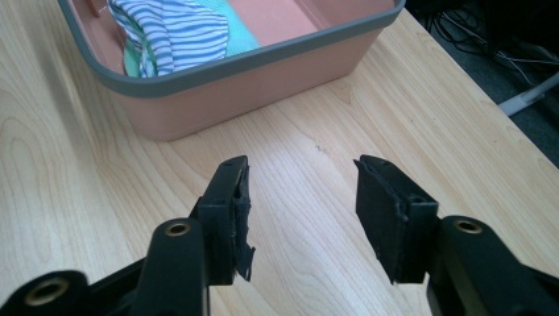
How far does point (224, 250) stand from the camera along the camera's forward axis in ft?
0.24

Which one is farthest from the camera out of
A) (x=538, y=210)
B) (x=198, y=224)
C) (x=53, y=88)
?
(x=538, y=210)

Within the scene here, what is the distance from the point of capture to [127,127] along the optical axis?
0.813 ft

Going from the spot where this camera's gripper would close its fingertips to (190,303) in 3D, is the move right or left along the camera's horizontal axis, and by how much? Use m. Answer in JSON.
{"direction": "left", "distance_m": 0.024}

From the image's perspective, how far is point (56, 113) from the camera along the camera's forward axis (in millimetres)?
241

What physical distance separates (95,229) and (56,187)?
47mm

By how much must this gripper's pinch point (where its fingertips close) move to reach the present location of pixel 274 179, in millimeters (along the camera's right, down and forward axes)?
(-12, 10, 141)

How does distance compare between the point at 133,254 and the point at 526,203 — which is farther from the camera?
the point at 526,203

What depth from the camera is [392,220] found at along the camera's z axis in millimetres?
77

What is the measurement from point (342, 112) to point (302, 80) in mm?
58

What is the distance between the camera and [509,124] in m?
0.34

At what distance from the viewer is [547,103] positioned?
4.660ft

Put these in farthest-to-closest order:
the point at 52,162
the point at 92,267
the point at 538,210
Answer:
the point at 538,210
the point at 52,162
the point at 92,267

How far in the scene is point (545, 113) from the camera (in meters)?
1.39

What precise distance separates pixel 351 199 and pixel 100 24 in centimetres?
30.0

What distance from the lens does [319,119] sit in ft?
0.96

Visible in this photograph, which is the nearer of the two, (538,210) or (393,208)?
(393,208)

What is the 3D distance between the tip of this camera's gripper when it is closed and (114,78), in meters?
0.13

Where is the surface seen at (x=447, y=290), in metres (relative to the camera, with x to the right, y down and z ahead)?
(0.040, 0.031, 0.067)

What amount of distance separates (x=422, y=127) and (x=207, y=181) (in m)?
0.24

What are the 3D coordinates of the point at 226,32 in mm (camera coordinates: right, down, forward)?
(-51, -124, 278)

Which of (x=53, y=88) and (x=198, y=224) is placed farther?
(x=53, y=88)

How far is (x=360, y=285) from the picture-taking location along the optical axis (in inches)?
9.00

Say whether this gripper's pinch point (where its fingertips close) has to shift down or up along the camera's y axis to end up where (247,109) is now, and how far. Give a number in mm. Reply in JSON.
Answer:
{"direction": "up", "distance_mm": 54}

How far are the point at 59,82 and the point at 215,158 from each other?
15.6 centimetres

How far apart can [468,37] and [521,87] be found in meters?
0.37

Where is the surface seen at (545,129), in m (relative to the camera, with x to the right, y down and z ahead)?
(1.259, -0.138, 1.341)
